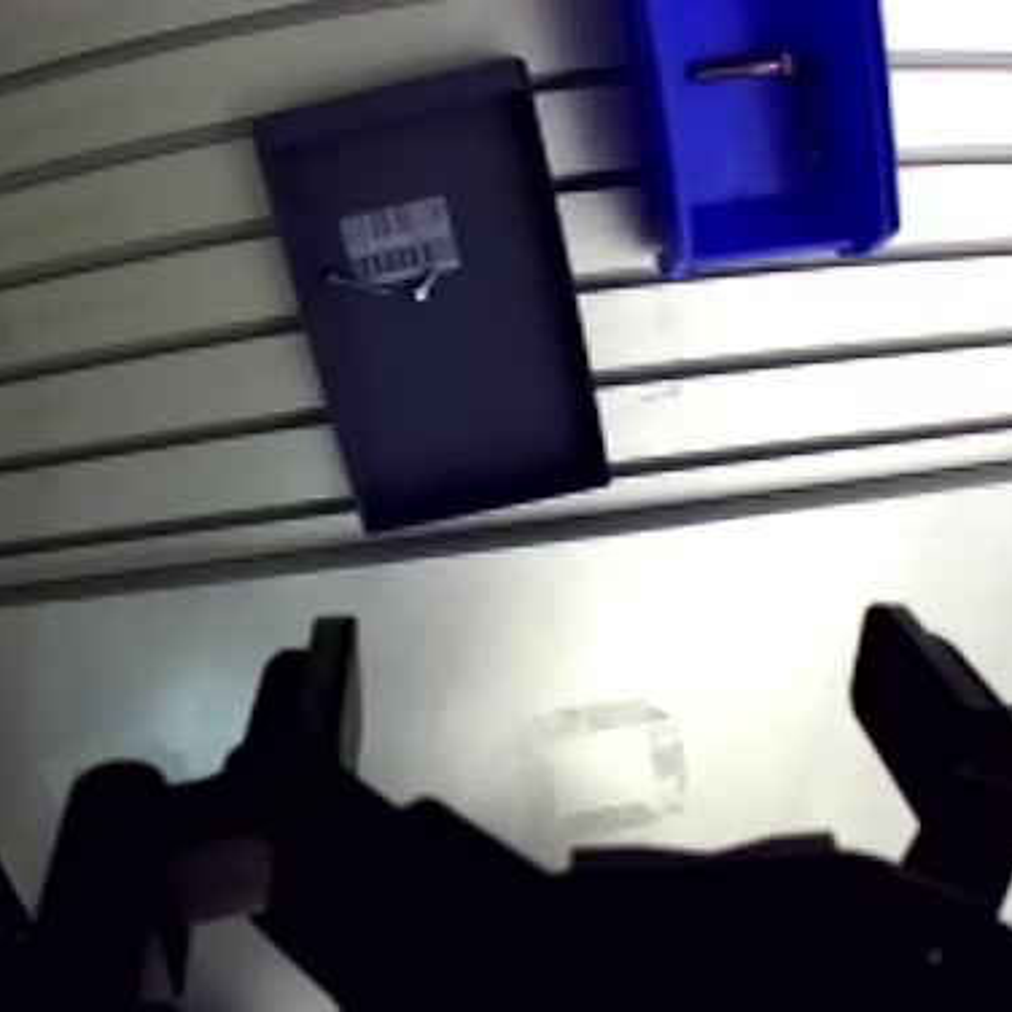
**Find a dark tray. Give the pixel, then the depth in centimetres.**
(466, 405), 51.2 centimetres

**Any tabletop in view? Write 1 for yes and 0 for no.**
1

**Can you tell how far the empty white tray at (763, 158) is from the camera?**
empty white tray not visible

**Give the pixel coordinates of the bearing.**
no bearing in this image

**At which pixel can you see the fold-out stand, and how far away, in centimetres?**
not in view

